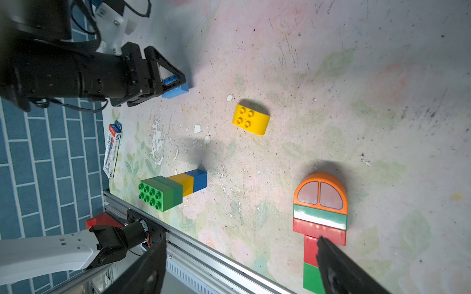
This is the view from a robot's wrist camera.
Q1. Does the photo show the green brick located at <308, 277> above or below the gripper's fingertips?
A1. below

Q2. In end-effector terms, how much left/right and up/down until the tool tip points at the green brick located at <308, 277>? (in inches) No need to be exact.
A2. right 4 inches, then down 6 inches

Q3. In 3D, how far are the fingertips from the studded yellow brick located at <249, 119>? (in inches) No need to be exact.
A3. 8 inches

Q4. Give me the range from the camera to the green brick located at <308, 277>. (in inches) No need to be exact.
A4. 9 inches

